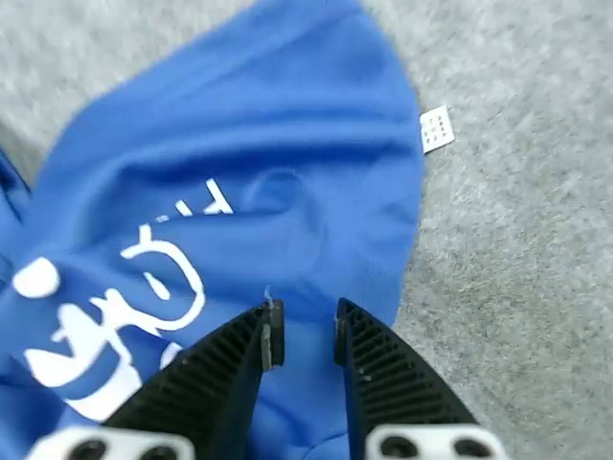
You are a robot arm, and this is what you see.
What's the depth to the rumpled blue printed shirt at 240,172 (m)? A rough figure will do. approximately 0.15 meters
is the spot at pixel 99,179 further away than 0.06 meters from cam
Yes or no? yes
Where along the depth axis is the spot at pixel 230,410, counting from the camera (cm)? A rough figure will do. approximately 9 centimeters
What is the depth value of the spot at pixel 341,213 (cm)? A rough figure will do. approximately 16 centimeters
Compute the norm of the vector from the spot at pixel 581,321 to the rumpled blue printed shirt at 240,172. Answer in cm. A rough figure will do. approximately 15 centimeters
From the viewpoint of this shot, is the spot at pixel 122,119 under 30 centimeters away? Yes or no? yes
